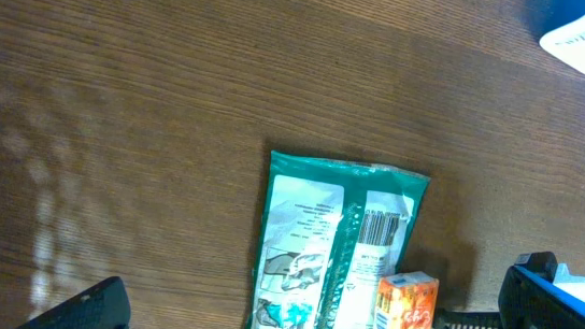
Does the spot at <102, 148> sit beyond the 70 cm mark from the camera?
no
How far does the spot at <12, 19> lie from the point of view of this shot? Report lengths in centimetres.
27.1
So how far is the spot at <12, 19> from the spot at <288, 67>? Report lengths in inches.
8.3
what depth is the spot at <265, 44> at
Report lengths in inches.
11.4
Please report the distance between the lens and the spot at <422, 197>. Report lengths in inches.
12.3
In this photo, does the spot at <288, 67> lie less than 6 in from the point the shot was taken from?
no
